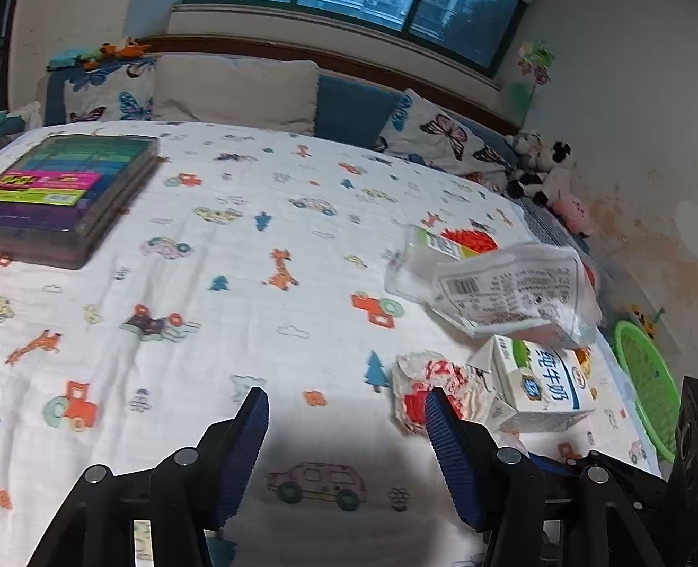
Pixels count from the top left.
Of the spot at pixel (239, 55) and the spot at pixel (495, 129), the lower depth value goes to the spot at pixel (239, 55).
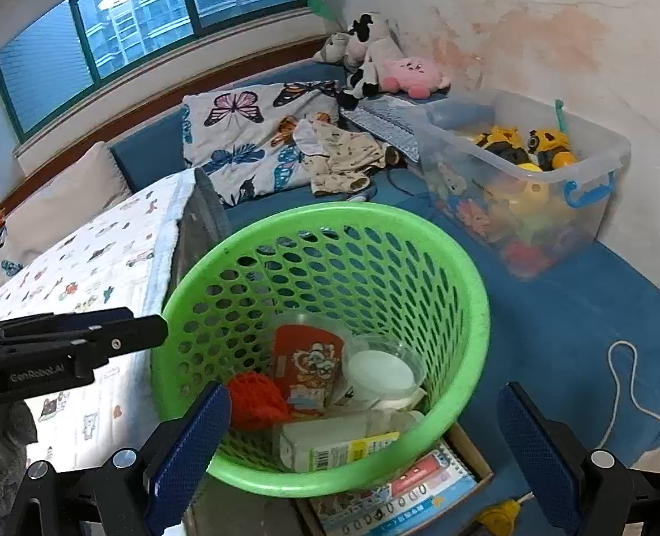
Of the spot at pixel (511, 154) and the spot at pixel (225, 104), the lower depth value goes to the spot at pixel (511, 154).
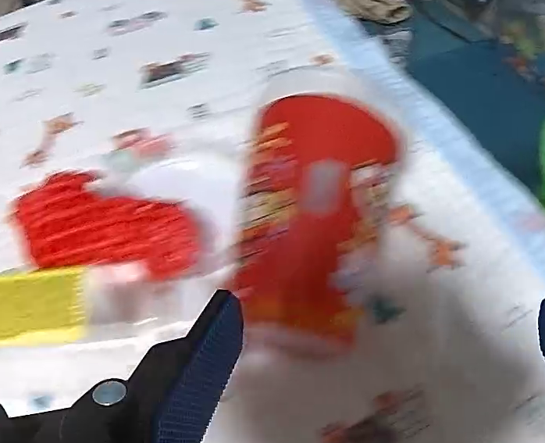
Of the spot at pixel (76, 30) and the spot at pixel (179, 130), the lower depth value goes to the spot at pixel (179, 130).
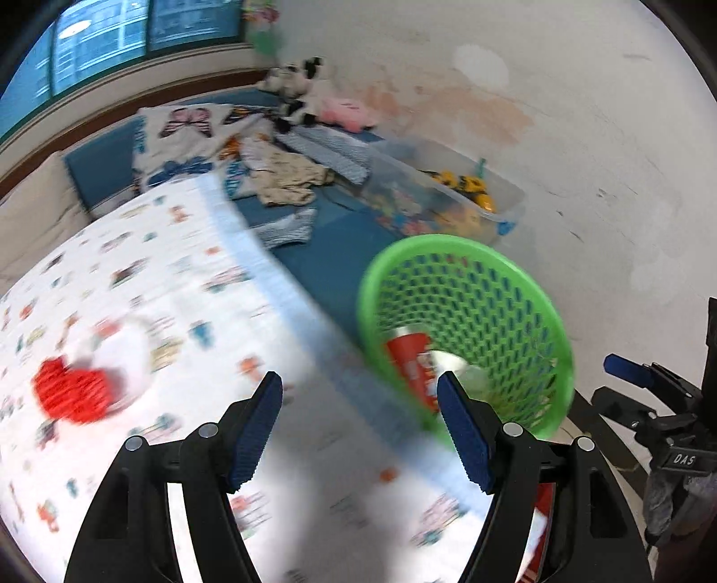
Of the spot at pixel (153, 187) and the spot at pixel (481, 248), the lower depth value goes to the spot at pixel (481, 248).
